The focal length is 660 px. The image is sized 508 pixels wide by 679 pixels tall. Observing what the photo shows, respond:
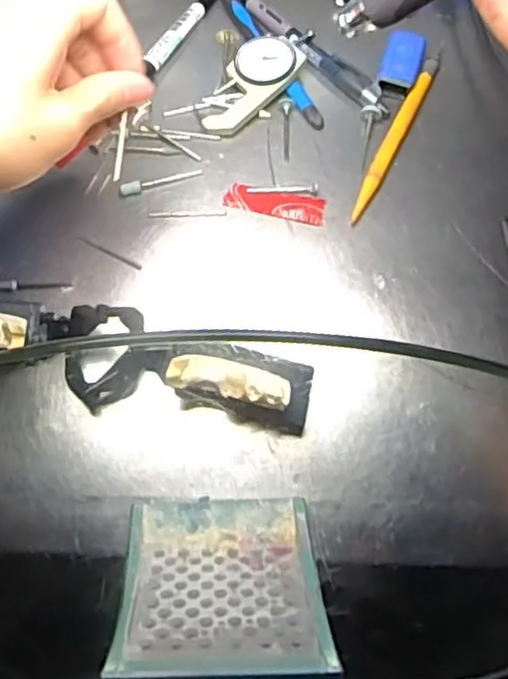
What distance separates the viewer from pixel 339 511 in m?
0.32

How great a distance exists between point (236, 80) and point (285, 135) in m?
0.05

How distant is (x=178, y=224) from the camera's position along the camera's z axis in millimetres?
366

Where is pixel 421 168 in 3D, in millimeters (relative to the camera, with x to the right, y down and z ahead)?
(95, -99, 379)

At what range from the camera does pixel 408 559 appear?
317 millimetres

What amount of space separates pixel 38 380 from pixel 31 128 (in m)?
0.14

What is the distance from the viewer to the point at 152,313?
0.35 metres

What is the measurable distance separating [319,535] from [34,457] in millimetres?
133

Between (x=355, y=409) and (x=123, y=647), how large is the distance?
5.65 inches

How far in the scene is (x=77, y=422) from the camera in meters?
0.33

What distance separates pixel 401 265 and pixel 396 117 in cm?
9.6

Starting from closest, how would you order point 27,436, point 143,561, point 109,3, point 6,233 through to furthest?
1. point 109,3
2. point 143,561
3. point 27,436
4. point 6,233

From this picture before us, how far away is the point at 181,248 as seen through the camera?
14.21 inches

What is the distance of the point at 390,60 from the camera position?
39.3 centimetres

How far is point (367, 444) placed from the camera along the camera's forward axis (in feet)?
1.09

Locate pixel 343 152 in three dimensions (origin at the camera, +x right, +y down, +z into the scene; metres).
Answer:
(0.052, -0.110, 0.382)

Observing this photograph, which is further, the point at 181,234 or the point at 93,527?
the point at 181,234

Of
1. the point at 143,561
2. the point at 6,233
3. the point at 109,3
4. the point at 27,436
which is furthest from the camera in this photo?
the point at 6,233

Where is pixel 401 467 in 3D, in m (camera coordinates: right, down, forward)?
(0.064, 0.052, 0.330)

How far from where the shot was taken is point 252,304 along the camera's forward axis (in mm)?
356

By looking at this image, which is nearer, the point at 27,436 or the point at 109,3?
the point at 109,3

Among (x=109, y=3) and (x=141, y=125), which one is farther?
(x=141, y=125)

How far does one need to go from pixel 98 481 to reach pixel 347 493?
0.11 m
